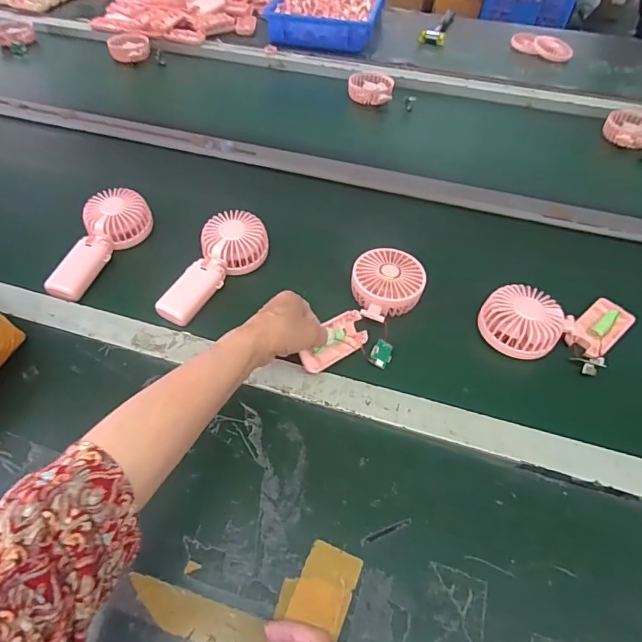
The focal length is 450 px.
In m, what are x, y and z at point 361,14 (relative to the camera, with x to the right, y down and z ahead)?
(0.094, -0.732, 1.079)

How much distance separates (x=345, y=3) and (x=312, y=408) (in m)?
1.111

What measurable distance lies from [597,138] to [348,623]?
0.941 metres

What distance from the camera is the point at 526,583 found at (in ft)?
1.297

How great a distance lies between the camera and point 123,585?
0.363 metres

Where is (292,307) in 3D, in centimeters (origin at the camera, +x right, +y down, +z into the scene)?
(-2.8, -1.3, 43.4)

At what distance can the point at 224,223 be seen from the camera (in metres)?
0.593

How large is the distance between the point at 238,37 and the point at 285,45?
5.63 inches

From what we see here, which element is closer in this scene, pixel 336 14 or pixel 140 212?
pixel 140 212

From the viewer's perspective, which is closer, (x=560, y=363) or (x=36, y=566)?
(x=36, y=566)

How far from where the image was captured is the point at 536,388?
0.513 metres

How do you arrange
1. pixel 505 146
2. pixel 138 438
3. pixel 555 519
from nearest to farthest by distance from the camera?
pixel 138 438
pixel 555 519
pixel 505 146

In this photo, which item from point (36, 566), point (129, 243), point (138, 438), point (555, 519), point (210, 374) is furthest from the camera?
point (129, 243)

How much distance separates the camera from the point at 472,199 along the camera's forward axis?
2.549 ft

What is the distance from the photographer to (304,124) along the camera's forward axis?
3.317ft

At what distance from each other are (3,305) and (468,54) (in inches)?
45.12

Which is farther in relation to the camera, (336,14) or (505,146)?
(336,14)

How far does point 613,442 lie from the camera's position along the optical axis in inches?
18.67

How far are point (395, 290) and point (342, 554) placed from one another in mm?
292

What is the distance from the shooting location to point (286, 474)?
0.435m

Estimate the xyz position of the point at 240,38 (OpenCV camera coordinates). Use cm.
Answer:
(-20.6, -71.5, 112.3)

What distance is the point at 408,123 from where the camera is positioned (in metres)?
0.953

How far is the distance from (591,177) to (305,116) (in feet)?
1.953
